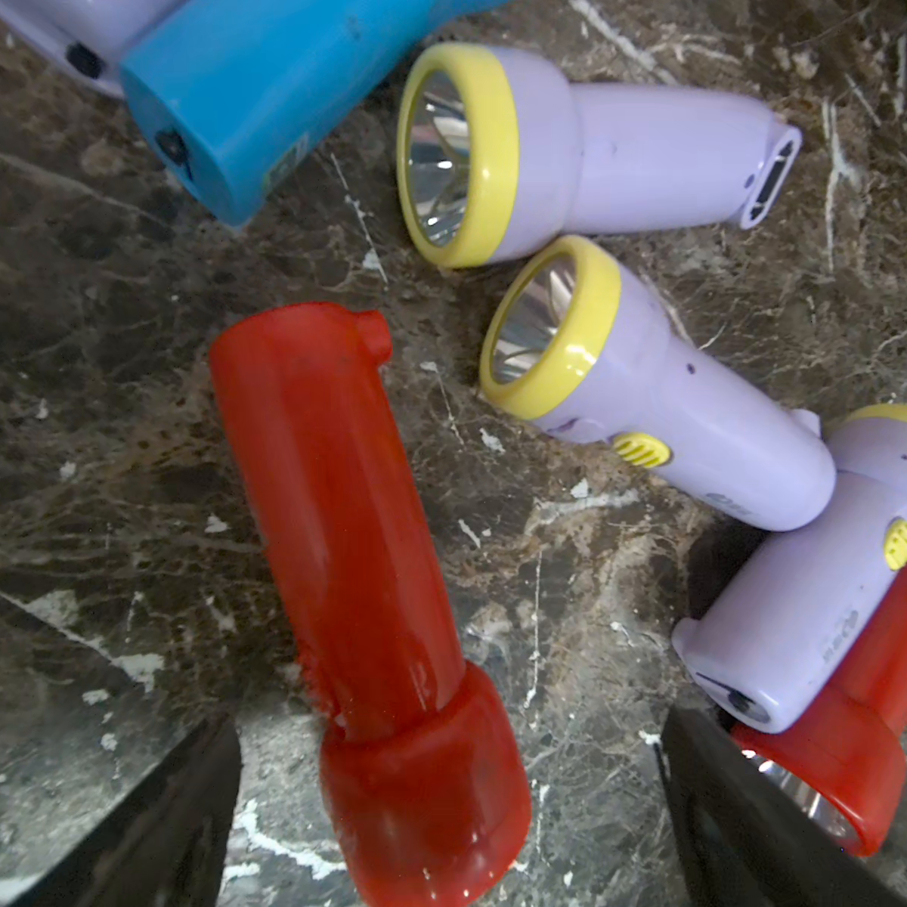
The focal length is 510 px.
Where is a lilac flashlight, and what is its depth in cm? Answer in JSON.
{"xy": [588, 366], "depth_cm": 11.8}
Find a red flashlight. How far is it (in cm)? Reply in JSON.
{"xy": [427, 795], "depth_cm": 10.3}
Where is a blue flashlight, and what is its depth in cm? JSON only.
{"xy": [246, 77], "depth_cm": 9.8}
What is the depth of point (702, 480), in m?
0.151
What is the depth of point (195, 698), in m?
0.124
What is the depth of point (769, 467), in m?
0.153
